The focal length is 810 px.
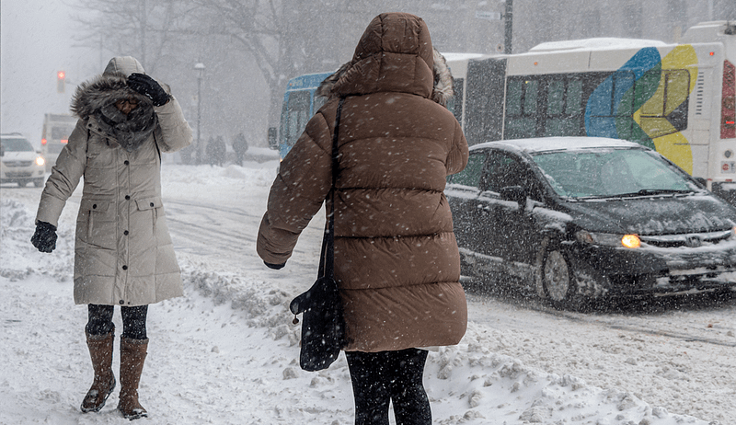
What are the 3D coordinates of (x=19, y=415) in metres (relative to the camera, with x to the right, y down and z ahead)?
(-1.72, 1.00, 4.02)

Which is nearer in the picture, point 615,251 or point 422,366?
point 422,366

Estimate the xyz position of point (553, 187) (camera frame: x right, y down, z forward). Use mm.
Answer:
(1719, -235, 7555)

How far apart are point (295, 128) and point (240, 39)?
16.0 meters

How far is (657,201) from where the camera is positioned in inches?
288

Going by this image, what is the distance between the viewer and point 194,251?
37.1ft

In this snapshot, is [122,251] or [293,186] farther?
[122,251]

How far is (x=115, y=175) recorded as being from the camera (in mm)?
4008

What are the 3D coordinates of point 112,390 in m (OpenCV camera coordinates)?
(-1.36, 0.95, 4.34)

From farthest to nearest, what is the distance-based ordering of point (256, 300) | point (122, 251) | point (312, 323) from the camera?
point (256, 300), point (122, 251), point (312, 323)

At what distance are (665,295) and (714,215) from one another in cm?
91

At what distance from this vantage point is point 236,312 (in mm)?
6625

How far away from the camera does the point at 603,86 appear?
15.1 m

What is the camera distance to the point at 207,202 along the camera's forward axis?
1991cm

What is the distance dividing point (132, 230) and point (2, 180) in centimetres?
2319

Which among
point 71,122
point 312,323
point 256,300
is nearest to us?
point 312,323

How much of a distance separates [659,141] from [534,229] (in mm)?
7767

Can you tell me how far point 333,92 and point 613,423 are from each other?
200 centimetres

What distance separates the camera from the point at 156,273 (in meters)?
4.08

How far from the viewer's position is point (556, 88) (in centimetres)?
1591

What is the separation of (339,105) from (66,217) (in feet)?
43.7

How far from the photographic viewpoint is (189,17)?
52625 millimetres
